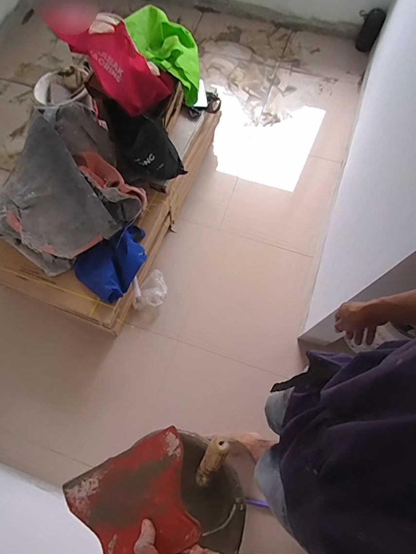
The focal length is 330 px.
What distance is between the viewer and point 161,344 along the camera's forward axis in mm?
1443

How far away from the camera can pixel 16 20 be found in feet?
6.604

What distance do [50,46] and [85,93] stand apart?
1.032 m

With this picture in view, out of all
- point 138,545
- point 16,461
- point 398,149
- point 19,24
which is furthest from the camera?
point 19,24

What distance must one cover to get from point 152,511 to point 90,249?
0.999 m

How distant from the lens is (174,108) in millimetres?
1379

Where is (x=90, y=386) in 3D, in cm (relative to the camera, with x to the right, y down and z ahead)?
(-51.3, 48.4, 138.3)

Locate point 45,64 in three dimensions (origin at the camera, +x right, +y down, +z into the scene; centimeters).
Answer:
(-99.8, -129.2, 204.4)

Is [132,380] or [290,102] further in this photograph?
[290,102]

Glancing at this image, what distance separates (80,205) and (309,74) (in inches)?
64.28

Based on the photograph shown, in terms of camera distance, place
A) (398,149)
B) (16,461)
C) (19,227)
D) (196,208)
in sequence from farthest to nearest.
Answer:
(196,208)
(16,461)
(19,227)
(398,149)

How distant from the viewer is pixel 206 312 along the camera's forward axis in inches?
58.96

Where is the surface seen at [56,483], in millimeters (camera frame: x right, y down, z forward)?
(-596, 813, 1210)

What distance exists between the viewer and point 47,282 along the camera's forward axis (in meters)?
1.229

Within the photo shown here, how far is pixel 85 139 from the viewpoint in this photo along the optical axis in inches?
48.41

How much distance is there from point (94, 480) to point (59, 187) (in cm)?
98.5

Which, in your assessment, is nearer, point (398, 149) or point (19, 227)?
point (398, 149)

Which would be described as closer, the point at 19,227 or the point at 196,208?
the point at 19,227

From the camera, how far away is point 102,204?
1.187 m

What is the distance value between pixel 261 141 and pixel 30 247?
142.5cm

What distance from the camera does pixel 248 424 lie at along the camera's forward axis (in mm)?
1385

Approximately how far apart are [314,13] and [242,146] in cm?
104.9

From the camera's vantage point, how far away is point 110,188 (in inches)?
44.95
